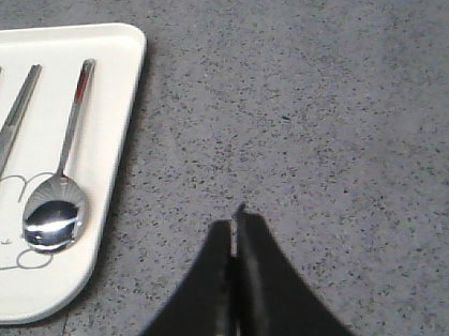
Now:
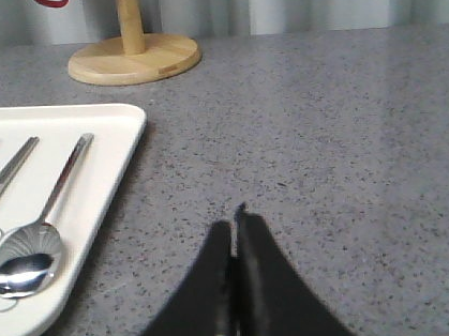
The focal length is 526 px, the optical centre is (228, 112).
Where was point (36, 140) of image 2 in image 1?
[39, 69]
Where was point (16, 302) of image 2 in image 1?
[51, 257]
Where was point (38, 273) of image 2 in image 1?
[66, 222]
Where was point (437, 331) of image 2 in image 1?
[426, 278]
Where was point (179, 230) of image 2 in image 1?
[190, 174]
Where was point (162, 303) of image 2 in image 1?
[181, 254]
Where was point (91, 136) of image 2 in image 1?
[93, 63]
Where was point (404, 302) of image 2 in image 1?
[398, 248]
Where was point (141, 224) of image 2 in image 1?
[154, 167]
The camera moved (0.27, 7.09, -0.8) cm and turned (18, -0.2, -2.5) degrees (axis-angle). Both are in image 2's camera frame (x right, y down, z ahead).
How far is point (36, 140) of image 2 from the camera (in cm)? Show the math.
Same point in image 1: (39, 69)
Lens distortion: small
Without the rotation = (39, 69) rotated by (-18, 0.2, 2.5) degrees = (35, 228)
Shift in y = 228 − 140 = 88 px
Pixels from centre = 228 − 112 = 116 px
Depth = (focal length × move down − pixels from centre × move ahead) ÷ shift = (526 × 7.09 − 116 × (-0.8)) ÷ 88 = (3729.34 − (-92.8)) ÷ 88 = 3822.14 ÷ 88 = 43.4 cm
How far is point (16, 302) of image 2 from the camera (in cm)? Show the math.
Same point in image 1: (51, 257)
Lens distortion: small
Without the rotation = (51, 257) rotated by (-18, 0.2, 2.5) degrees = (15, 449)
Shift in y = 449 − 302 = 147 px
Pixels from centre = 449 − 112 = 337 px
Depth = (focal length × move down − pixels from centre × move ahead) ÷ shift = (526 × 7.09 − 337 × (-0.8)) ÷ 147 = (3729.34 − (-269.6)) ÷ 147 = 3998.94 ÷ 147 = 27.2 cm
